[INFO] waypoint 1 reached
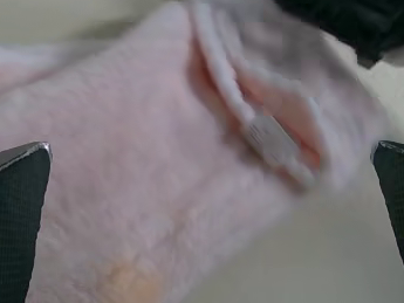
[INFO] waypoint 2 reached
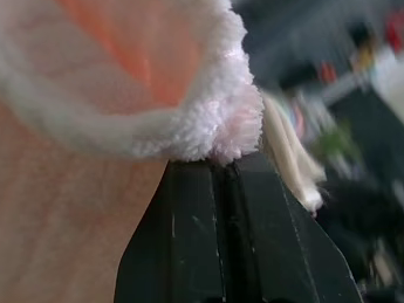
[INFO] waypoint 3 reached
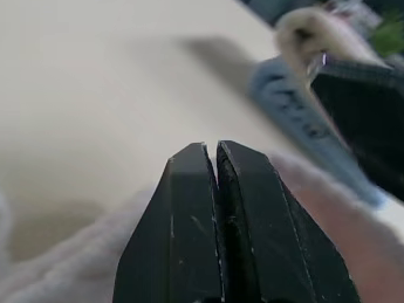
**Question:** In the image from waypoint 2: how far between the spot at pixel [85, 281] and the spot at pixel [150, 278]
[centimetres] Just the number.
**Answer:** 4

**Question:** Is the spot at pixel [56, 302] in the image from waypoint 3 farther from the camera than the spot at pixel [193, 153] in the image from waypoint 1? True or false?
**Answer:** false

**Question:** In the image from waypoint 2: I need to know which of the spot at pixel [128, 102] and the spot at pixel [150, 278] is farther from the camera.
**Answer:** spot at pixel [128, 102]

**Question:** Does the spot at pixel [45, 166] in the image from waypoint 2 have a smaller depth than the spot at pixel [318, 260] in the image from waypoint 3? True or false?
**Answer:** false

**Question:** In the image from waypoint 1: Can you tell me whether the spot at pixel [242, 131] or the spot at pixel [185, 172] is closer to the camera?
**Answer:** spot at pixel [185, 172]

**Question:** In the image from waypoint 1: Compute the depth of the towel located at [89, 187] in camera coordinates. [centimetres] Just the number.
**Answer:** 15

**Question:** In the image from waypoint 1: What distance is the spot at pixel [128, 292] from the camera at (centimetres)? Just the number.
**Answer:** 14

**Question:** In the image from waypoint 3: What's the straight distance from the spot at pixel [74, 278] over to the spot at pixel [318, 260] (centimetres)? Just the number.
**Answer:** 5

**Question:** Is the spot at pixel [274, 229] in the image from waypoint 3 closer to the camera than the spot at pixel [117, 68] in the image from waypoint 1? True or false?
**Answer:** true

